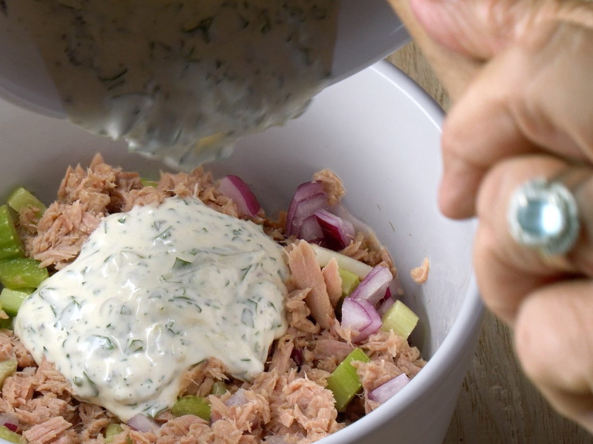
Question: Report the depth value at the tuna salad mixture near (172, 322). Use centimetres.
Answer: 53.2 centimetres

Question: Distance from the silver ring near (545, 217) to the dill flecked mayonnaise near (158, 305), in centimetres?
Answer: 21.7 centimetres

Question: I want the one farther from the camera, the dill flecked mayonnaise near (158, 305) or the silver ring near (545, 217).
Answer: the dill flecked mayonnaise

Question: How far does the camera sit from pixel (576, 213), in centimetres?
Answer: 33.8 centimetres

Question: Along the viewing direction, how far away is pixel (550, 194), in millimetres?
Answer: 338 millimetres

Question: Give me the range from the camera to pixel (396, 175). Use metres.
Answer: 0.562 metres

